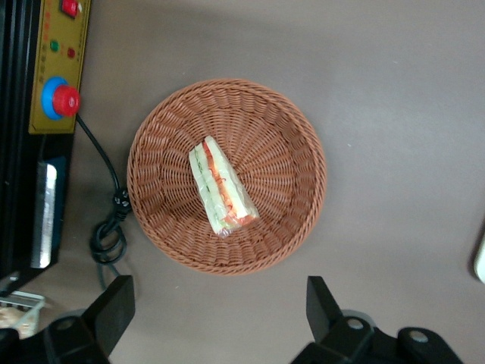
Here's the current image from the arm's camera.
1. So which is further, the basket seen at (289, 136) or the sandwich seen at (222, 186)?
basket
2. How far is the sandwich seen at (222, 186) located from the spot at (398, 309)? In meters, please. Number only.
0.40
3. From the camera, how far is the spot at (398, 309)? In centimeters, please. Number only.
53
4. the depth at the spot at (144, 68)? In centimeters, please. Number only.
46
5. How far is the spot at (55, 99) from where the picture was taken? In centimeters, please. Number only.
38
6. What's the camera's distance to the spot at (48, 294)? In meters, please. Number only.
0.53
